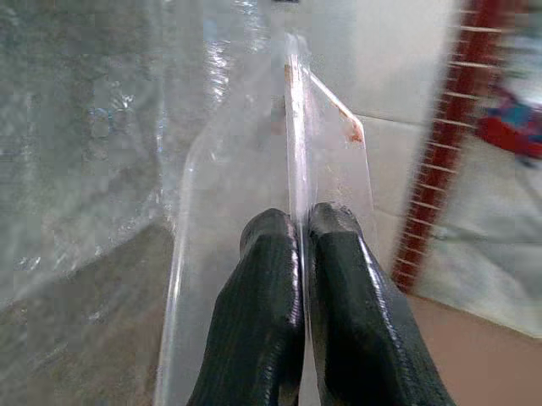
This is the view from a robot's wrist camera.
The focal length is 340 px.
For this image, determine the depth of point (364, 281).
~6.4 cm
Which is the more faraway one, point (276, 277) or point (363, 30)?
point (363, 30)
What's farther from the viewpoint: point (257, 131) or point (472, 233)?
point (472, 233)
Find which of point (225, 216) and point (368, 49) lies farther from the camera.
point (368, 49)
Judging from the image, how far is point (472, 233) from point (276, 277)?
~102.6 cm
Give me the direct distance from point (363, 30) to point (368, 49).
~2.9 cm
